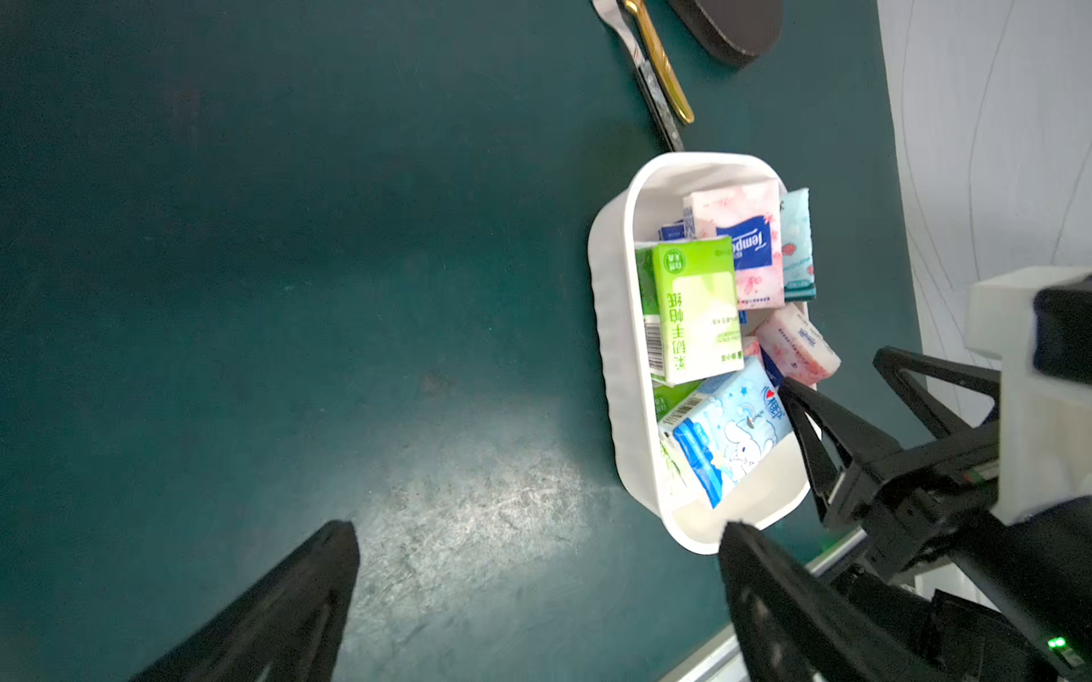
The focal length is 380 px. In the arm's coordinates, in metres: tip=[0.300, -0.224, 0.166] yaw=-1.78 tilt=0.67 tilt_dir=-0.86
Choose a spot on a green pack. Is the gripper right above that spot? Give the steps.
Green pack: at (698, 312)
Going straight down, the gripper lands at: (433, 432)
Error right in the picture ≈ 0.126 m
Error up in the picture ≈ 0.067 m
Picture right, in the arm's axes = (cos(yaw), sin(yaw)) = (cos(-1.78), sin(-1.78)) = (-0.208, -0.978)
Picture up, in the arm's axes = (-sin(yaw), cos(yaw)) = (0.978, -0.208)
Move = error right × picture right + error up × picture up = 0.126 × (-0.208, -0.978) + 0.067 × (0.978, -0.208) = (0.039, -0.137) m
Goal = tip + move = (0.300, -0.224) + (0.039, -0.137) = (0.339, -0.361) m
Length of the move = √(0.039² + (-0.137)²) = 0.142 m
Lined up (within 0.02 m)? 0.142 ≥ 0.02, so no
